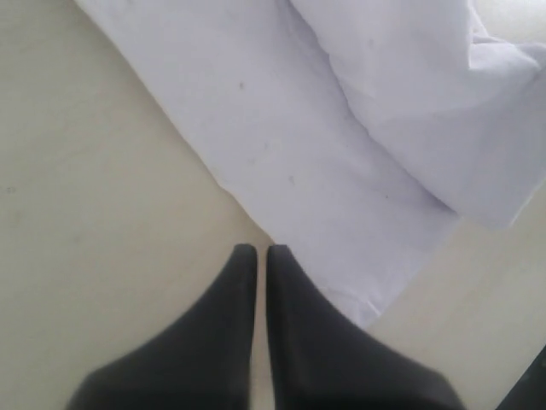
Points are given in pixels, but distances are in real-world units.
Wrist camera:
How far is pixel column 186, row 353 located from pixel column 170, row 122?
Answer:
18.3 cm
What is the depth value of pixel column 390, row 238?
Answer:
28.7 cm
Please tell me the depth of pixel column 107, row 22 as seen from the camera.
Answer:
22.8 cm
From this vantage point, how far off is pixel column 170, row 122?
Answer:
23.5 cm
